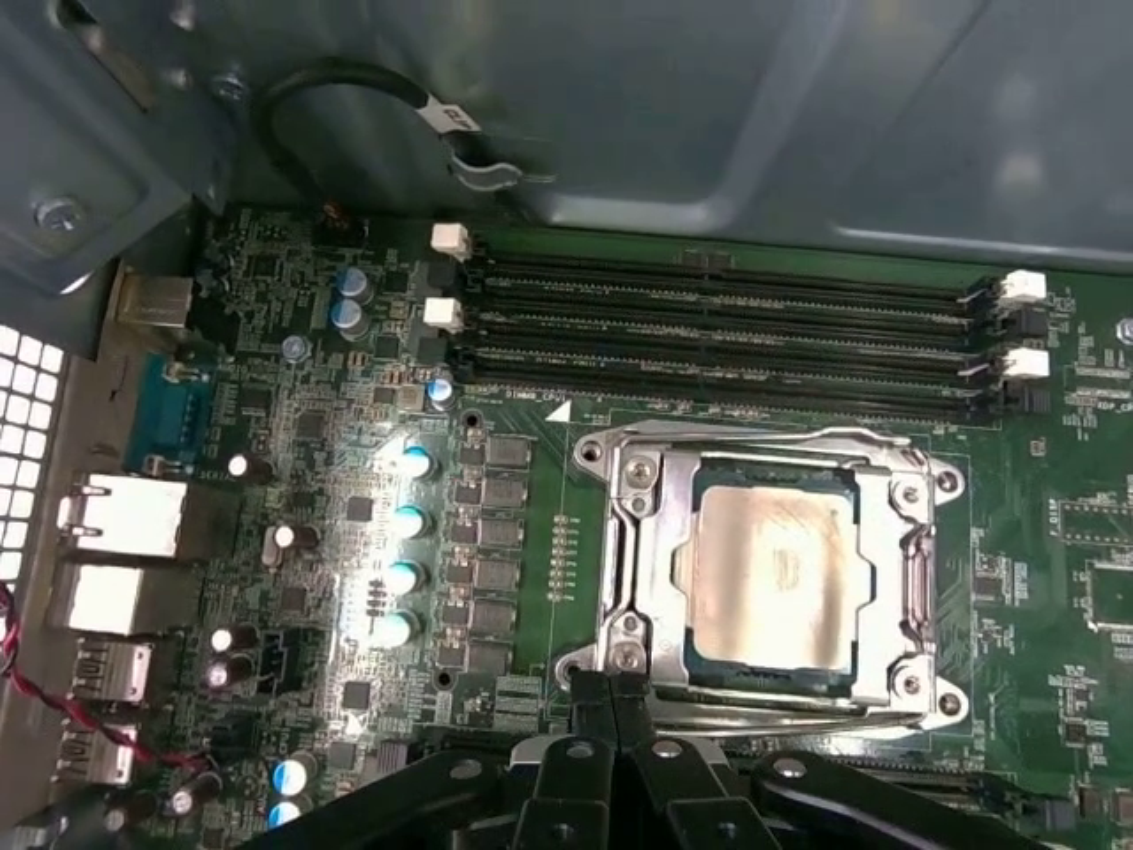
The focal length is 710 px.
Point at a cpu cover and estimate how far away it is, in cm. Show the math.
Pixel: (647, 567)
Edge pixels: (759, 733), (770, 432)
Span in the image = sqrt((770 - 759)**2 + (733 - 432)**2) = 301 px
Actual span ~ 7.5 cm
Depth = focal length * actual span / span in the image = 710 * 7.5 / 301 = 17.7 cm
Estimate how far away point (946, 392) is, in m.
0.186
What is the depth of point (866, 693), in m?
0.169
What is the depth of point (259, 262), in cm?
19.4
